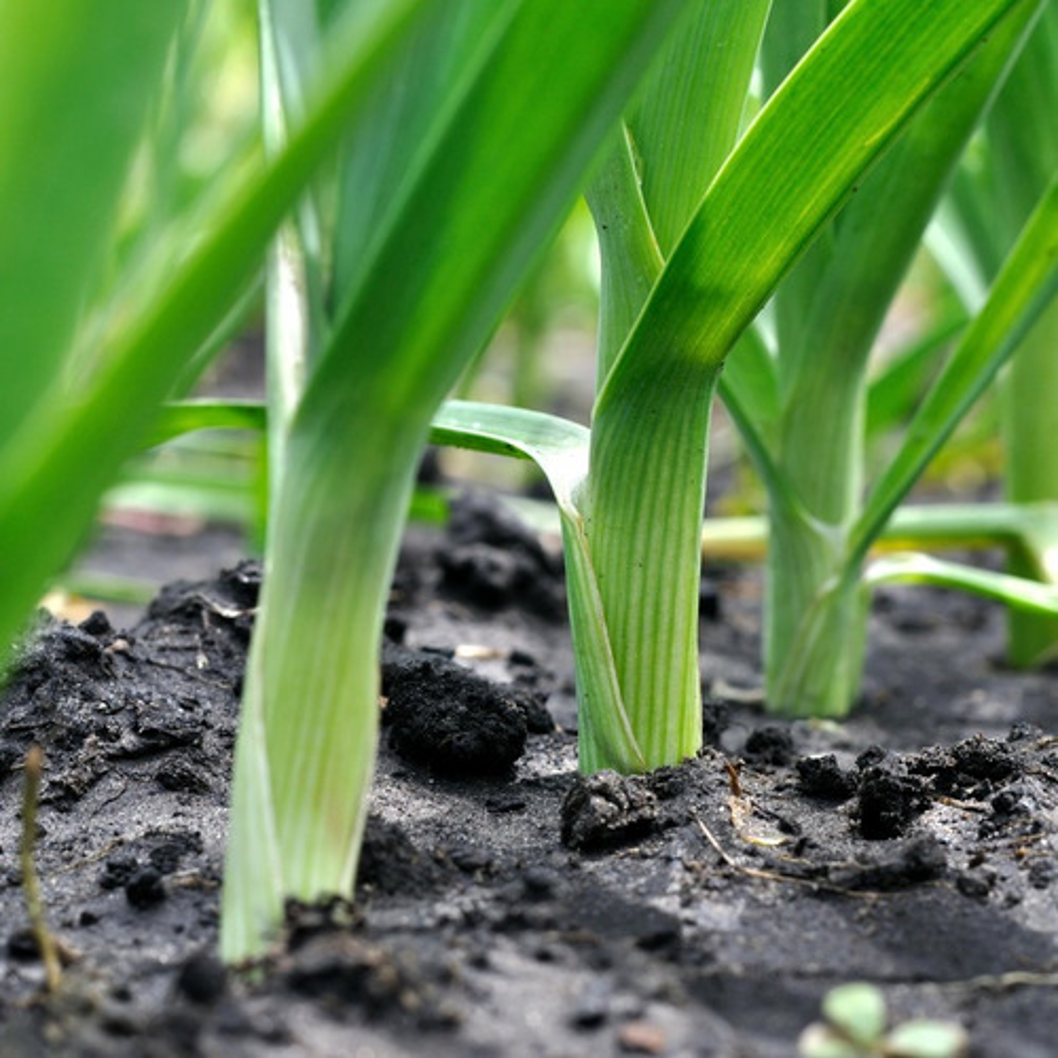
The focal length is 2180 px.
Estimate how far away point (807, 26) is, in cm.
59.1
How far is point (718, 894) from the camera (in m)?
0.501
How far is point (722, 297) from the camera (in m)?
0.505
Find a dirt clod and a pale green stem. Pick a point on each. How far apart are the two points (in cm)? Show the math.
Dirt clod: at (449, 718), depth: about 58.0 cm
Pale green stem: at (316, 673), depth: about 45.2 cm
Gap in the image plane: about 3.1 cm
Depth gap = 58.0 - 45.2 = 12.8 cm
Total distance = sqrt(gap in the image plane^2 + depth gap^2) = sqrt(3.1^2 + 12.8^2) = 13.2 cm
